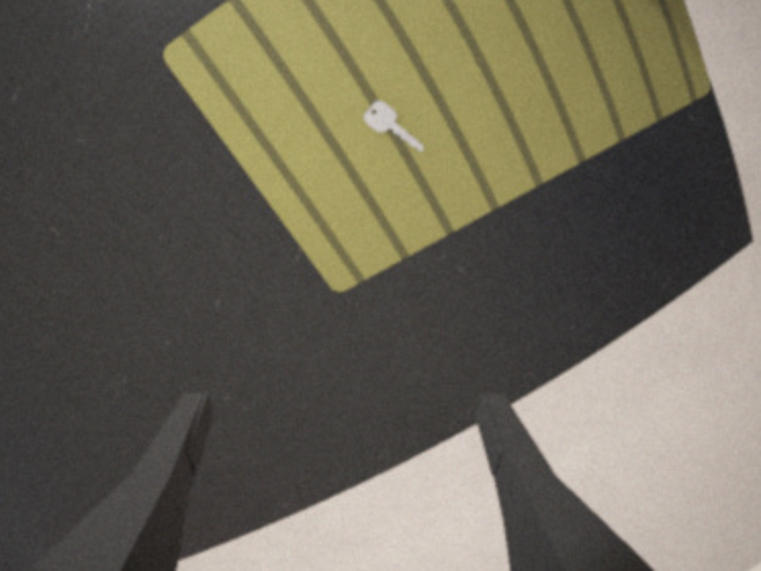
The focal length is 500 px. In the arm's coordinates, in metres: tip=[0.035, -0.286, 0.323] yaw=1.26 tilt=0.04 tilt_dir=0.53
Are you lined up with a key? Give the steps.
Key: pixel (387, 121)
Spot straight below the gripper: (334, 160)
Offset right in the image ~ 0.043 m
Offset up in the image ~ 0.034 m
Image right, in the arm's axes = (cos(yaw), sin(yaw)) = (cos(1.26), sin(1.26)) = (0.306, 0.952)
Image up, in the arm's axes = (-sin(yaw), cos(yaw)) = (-0.952, 0.306)
Move = offset right * image right + offset up * image up = 0.043 * (0.306, 0.952) + 0.034 * (-0.952, 0.306) = (-0.019, 0.051) m
Goal = tip + move = (0.035, -0.286) + (-0.019, 0.051) = (0.016, -0.235) m
Distance to move = sqrt((-0.019)**2 + 0.051**2) = 0.054 m
Lined up (within 0.02 m)? 0.054 >= 0.02, so no
